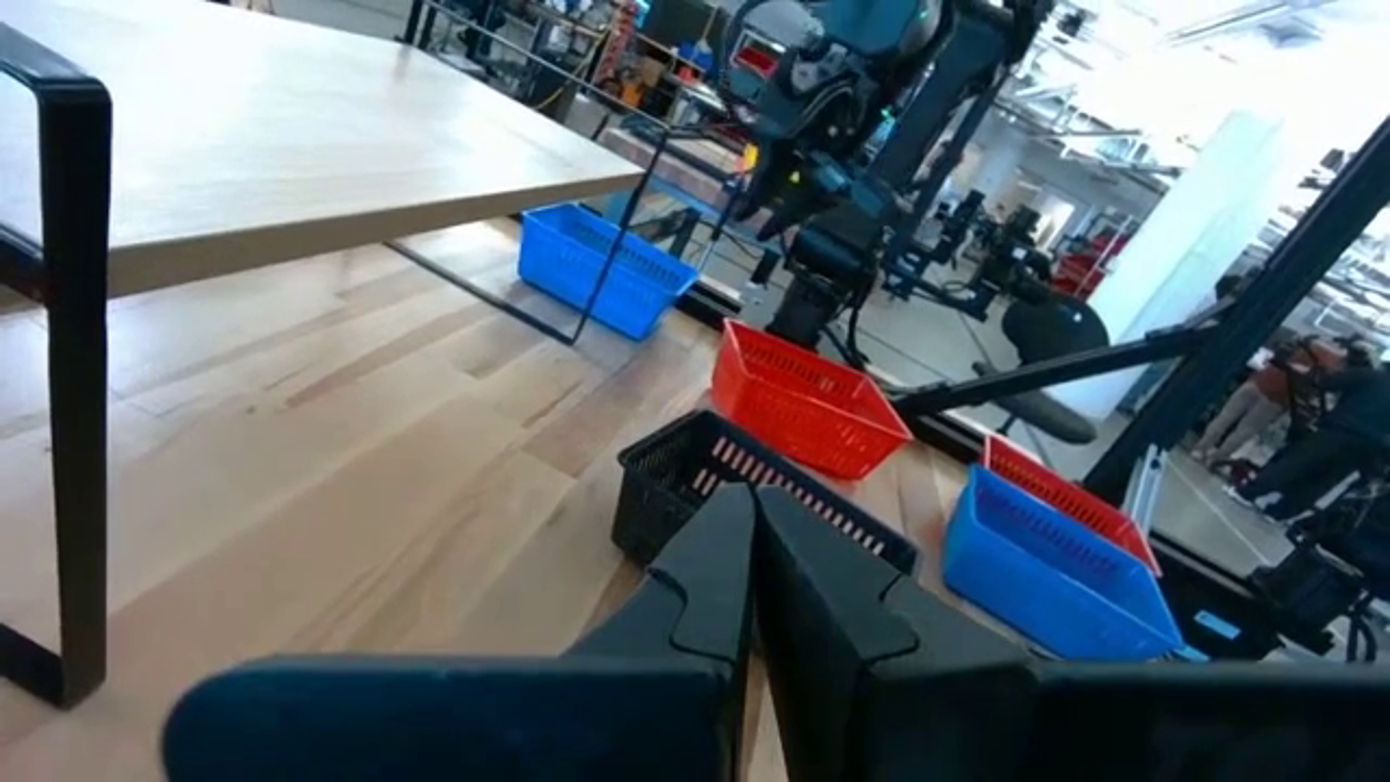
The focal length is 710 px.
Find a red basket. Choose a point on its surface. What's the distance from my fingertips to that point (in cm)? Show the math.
Where the fingertips would meet: pixel (765, 520), depth: about 11.0 cm
Red basket: pixel (813, 409), depth: about 54.5 cm
Ahead = object depth - fingertip depth = 54.5 - 11.0 = 43.5 cm
Right of the fingertips: about 7.7 cm
Down from the fingertips: about -1.0 cm
Straight-line distance = sqrt(ahead^2 + right^2 + down^2) = sqrt(43.5^2 + 7.7^2 + (-1.0)^2) = 44.2 cm
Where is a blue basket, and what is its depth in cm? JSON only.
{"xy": [1030, 565], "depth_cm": 46.9}
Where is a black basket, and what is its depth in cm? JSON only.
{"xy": [698, 455], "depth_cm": 43.9}
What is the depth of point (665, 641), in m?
0.06
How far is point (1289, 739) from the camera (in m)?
0.04
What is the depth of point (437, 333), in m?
0.48
